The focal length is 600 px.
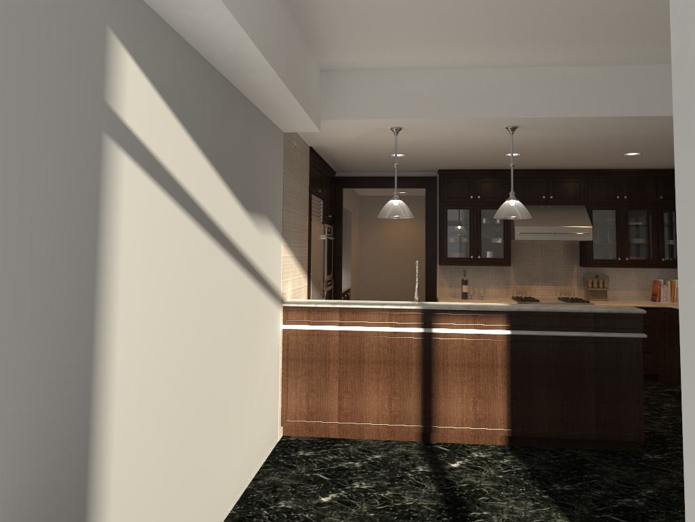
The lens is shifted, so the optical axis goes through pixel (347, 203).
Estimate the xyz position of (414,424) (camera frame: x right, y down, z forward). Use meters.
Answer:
(0.53, 1.75, 4.76)

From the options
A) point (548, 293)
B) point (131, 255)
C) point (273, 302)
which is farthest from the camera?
point (548, 293)

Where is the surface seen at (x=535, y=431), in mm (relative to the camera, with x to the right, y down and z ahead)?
(1462, 1764, 4650)

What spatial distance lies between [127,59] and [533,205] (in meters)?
6.39

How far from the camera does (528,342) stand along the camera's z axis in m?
4.72

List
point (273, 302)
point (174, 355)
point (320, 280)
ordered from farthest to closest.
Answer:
point (320, 280)
point (273, 302)
point (174, 355)

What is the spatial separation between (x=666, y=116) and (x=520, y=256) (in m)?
3.58

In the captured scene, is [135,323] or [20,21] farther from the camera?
[135,323]

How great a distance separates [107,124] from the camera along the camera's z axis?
2.06 metres

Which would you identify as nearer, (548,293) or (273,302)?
(273,302)

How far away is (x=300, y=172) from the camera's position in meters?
5.69

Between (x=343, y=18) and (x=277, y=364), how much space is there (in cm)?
266

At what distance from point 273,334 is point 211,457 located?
1.49 meters

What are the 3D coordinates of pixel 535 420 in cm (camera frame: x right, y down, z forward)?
(146, 168, 467)

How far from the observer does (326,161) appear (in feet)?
23.8

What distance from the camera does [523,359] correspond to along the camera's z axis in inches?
185

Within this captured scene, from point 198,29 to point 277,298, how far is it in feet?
8.51

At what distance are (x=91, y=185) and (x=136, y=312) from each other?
0.57m

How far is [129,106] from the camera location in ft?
7.30

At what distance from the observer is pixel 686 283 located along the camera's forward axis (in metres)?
1.10

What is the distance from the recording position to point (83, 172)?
6.27 feet

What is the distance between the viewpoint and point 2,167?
5.03 feet
